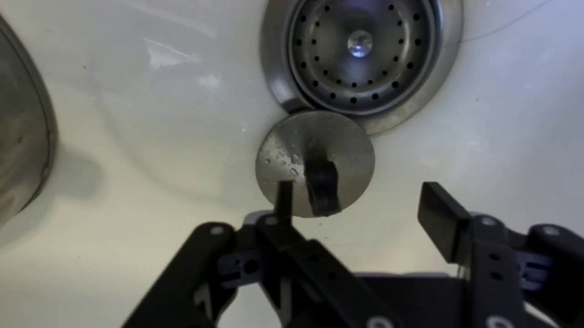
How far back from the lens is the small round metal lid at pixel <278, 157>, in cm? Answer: That's 20.2 centimetres.
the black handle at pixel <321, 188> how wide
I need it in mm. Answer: It measures about 17 millimetres.
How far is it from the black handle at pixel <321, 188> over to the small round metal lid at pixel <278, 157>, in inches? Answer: About 1.4 inches, straight-line.
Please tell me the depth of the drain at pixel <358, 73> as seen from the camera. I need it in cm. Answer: Roughly 19.3 centimetres from the viewpoint.
